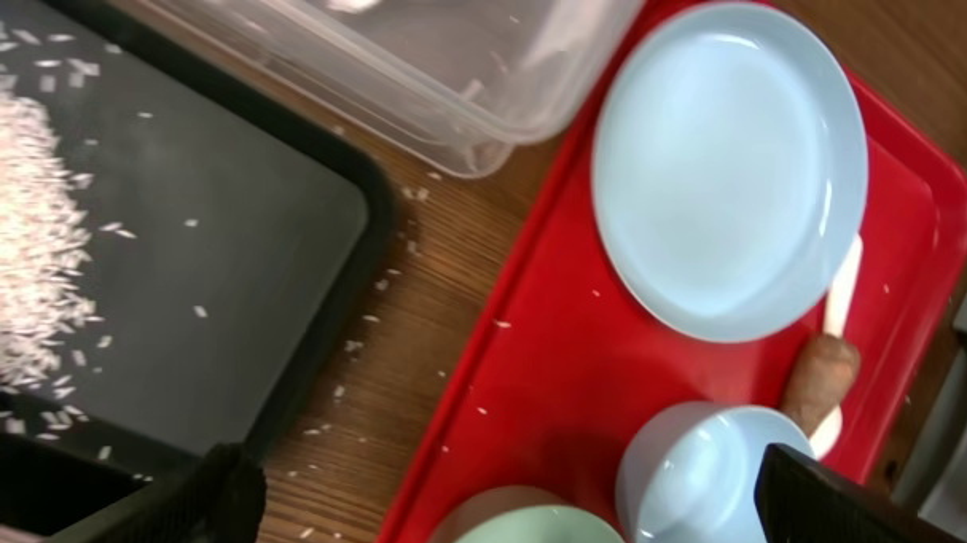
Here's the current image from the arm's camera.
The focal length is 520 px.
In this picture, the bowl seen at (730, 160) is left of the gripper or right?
Right.
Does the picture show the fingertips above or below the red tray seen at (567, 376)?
Below.
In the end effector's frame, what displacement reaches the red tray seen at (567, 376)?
Right: 3.2 centimeters / down: 9.9 centimeters / forward: 16.8 centimeters.
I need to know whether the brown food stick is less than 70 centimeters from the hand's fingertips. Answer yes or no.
Yes.
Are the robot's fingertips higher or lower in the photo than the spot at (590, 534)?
Higher.
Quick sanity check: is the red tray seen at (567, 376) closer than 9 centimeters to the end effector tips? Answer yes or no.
No.
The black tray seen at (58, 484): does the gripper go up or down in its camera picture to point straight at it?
Down.
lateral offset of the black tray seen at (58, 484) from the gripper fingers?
Left: 19.5 centimeters.
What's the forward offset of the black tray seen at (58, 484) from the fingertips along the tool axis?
Approx. 9.0 centimeters.
